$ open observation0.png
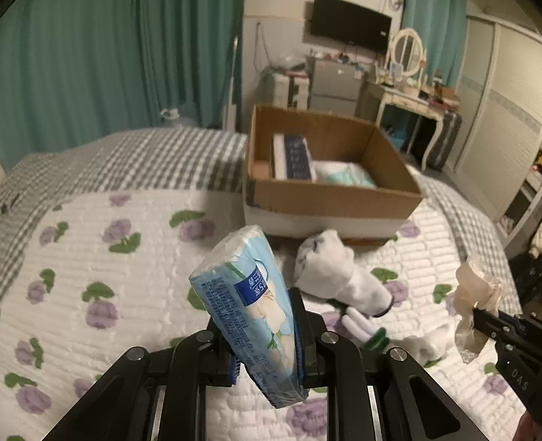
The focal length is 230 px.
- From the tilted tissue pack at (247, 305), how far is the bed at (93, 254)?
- About 292 mm, straight-line.
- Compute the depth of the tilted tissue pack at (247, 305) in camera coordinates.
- It's about 64 mm away.
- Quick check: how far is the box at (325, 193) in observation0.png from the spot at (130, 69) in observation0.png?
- Best guess: 2048 mm.
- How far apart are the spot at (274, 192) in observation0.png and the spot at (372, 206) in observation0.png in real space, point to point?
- Best guess: 113 mm.
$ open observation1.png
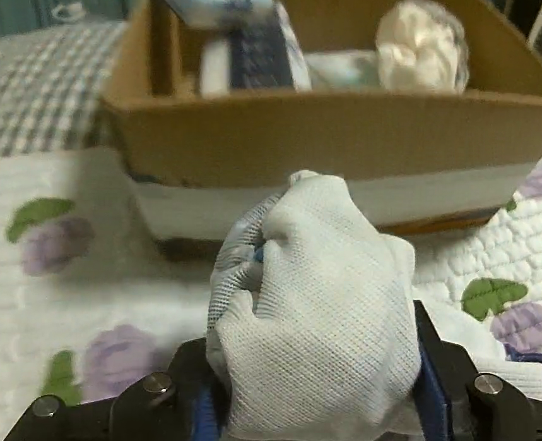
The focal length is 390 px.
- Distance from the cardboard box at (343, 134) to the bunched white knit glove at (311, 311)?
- approx 81 mm
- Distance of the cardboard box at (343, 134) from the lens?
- I'd estimate 141 mm.
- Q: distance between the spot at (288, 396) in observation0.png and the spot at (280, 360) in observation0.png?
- Around 23 mm.
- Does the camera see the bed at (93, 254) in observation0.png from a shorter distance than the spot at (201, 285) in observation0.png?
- Nope
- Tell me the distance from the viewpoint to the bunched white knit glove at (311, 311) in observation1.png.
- About 82 mm.
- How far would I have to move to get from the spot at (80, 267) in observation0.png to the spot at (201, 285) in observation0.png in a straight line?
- It comes to 289 mm.
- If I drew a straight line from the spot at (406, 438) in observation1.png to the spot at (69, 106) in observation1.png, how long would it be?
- About 317 mm apart.
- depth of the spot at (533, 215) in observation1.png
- Approximately 228 mm.
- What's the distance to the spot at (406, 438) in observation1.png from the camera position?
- 143 mm from the camera.
